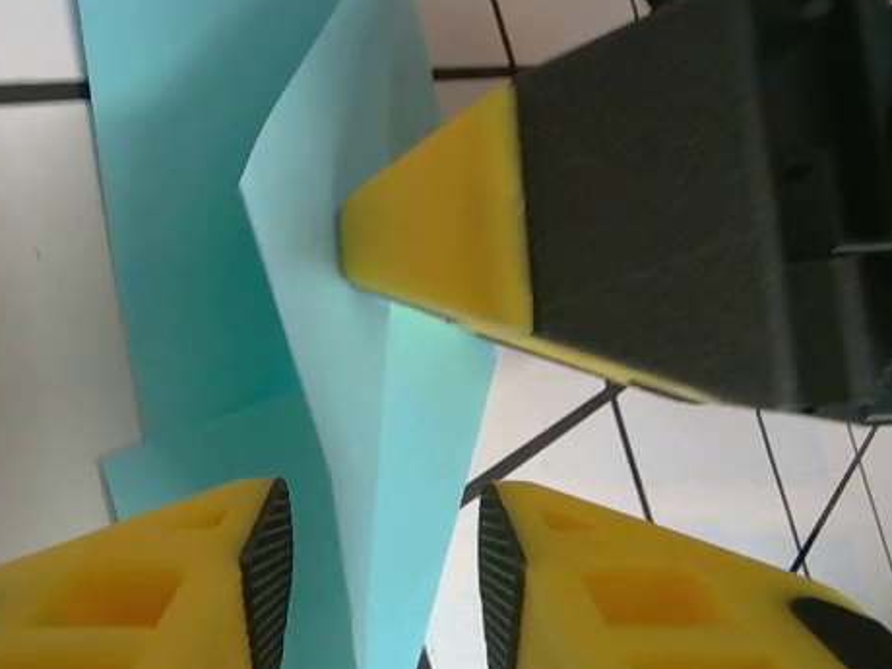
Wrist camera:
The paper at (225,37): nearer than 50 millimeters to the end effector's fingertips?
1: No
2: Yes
1
